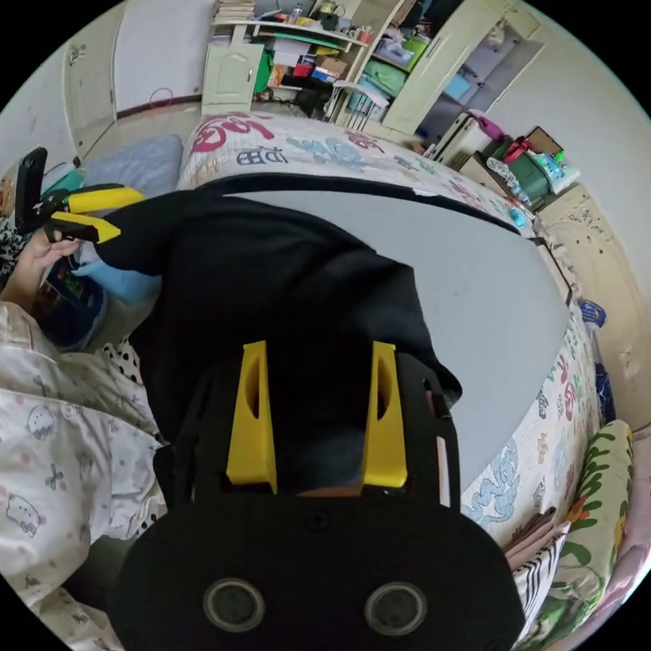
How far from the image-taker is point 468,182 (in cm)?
72.3

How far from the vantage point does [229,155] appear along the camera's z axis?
0.301 m

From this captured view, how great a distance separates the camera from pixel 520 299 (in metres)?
0.409

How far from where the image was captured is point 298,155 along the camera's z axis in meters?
0.332

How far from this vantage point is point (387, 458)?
0.197 ft

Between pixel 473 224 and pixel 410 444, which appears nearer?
pixel 410 444

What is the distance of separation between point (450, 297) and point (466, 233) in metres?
0.229

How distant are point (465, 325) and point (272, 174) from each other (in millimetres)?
348

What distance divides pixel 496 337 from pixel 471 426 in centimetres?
16.9

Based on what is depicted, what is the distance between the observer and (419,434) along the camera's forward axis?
0.067 metres

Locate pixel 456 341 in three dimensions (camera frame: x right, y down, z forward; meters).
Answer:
(0.174, 0.018, 0.270)

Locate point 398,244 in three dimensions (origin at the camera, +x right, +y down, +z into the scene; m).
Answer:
(0.103, -0.116, 0.301)

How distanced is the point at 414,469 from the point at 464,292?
34.1 cm

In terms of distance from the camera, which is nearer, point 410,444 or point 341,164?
point 410,444

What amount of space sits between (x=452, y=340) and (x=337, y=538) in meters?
0.287

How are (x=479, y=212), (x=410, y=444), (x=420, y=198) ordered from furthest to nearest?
(x=479, y=212) > (x=420, y=198) > (x=410, y=444)

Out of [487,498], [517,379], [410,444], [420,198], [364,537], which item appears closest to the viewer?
[364,537]

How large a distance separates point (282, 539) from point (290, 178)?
363 millimetres

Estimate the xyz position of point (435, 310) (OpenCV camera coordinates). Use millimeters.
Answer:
(145, -23, 277)

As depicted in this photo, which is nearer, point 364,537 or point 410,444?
point 364,537

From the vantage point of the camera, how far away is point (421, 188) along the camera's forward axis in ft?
1.467

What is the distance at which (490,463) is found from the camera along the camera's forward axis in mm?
227

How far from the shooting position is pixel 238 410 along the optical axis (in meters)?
0.075
